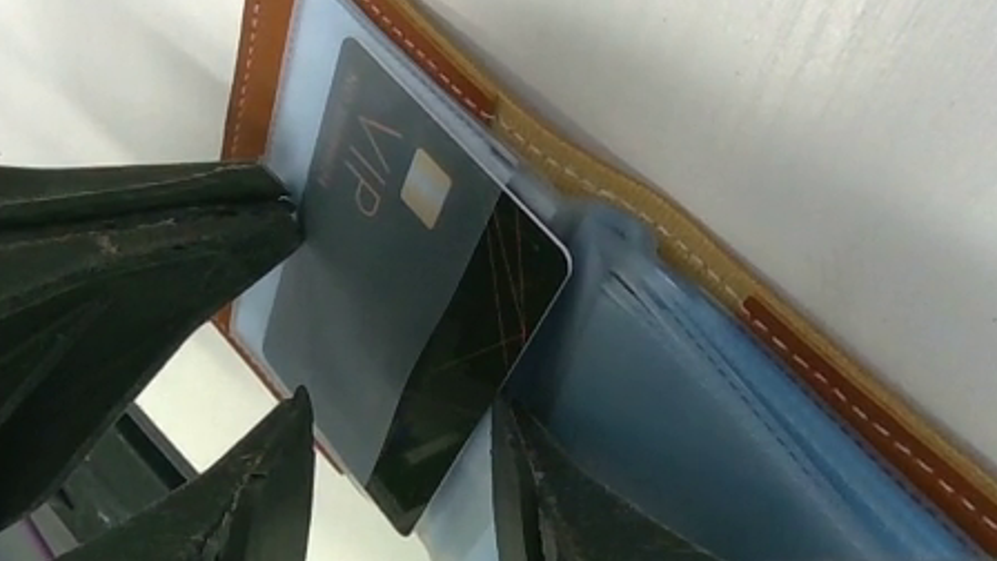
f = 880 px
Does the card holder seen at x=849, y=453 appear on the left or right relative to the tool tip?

Right

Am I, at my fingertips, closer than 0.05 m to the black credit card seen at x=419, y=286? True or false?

True

